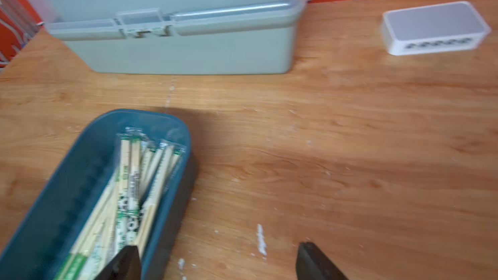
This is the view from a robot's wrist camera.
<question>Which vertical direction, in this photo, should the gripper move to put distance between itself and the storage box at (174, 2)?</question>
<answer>down</answer>
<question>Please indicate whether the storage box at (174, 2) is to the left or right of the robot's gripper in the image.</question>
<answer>left</answer>
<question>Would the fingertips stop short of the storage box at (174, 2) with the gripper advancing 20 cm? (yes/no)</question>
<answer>yes</answer>
